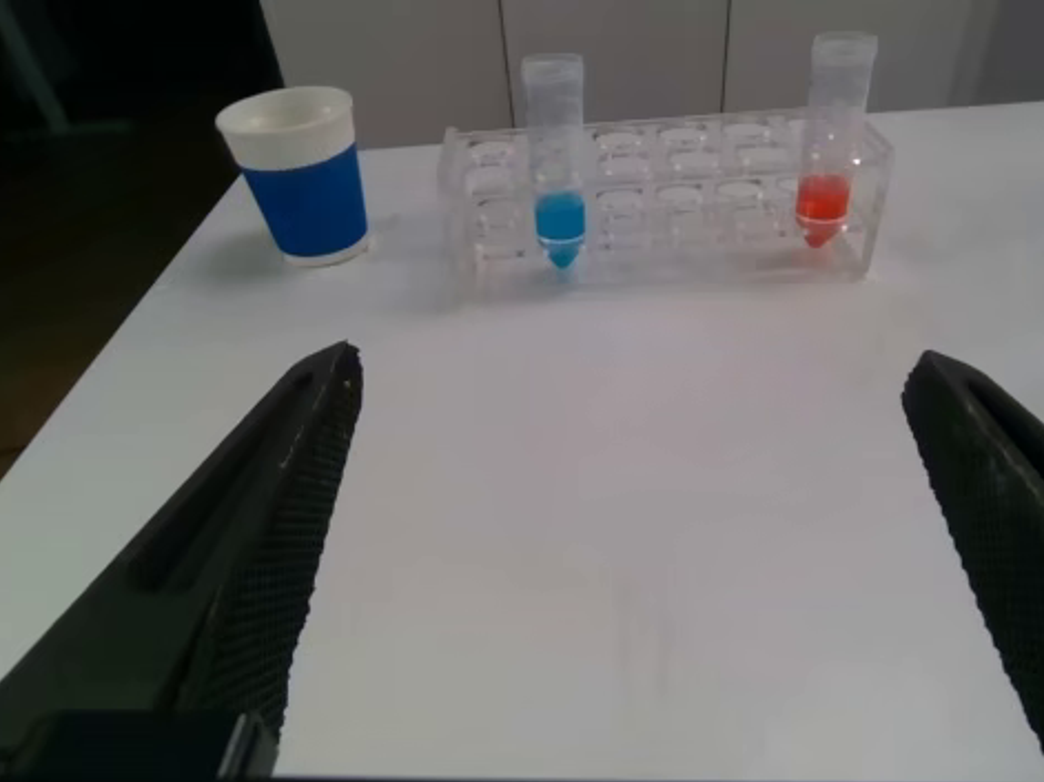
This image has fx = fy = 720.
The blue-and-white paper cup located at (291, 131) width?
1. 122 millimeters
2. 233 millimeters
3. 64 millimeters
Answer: 3.
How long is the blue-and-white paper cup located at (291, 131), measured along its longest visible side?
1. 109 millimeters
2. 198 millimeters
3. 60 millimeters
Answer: 1.
